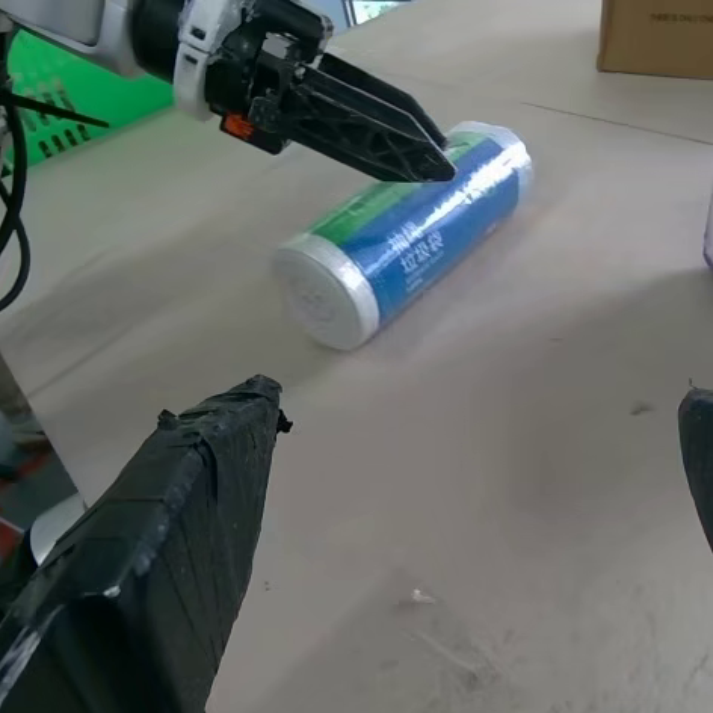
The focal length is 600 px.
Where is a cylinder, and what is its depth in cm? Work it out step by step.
Position in the image: (393, 240)
Opposite edges: (372, 188), (444, 273)
Apparent size = √((444 − 372)² + (273 − 188)²) = 111 px
Actual size ≈ 5.3 cm
Distance from the camera = focal length × actual size ÷ apparent size = 600 × 5.3 ÷ 111 = 28.6 cm
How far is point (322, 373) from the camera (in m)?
0.28
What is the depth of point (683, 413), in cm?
10.1
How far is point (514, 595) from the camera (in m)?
0.19
